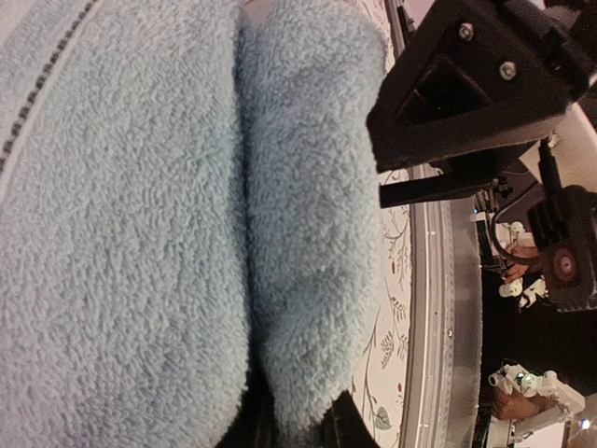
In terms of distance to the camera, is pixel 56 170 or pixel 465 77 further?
pixel 465 77

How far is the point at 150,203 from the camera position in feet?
0.222

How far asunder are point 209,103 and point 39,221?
0.052m

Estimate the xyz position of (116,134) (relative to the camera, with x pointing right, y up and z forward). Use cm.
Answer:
(-4.2, 2.0, 6.4)

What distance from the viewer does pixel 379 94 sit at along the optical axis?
0.096 metres

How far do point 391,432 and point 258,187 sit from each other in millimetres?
199

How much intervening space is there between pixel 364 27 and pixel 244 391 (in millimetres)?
106

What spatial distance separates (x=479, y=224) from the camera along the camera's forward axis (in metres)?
0.761

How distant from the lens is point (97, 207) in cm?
6.1

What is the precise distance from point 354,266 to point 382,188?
0.244 ft

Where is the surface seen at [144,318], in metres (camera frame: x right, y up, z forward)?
(-0.034, -0.022, 0.063)

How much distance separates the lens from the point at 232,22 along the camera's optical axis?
8.2 centimetres

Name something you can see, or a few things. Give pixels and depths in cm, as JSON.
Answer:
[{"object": "terry", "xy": [140, 233], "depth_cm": 6.6}]

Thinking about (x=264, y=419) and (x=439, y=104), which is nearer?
(x=264, y=419)

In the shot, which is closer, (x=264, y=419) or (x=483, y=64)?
(x=264, y=419)

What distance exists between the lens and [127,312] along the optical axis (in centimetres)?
6.1

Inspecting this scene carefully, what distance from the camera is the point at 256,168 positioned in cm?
8.4

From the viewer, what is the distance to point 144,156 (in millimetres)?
68
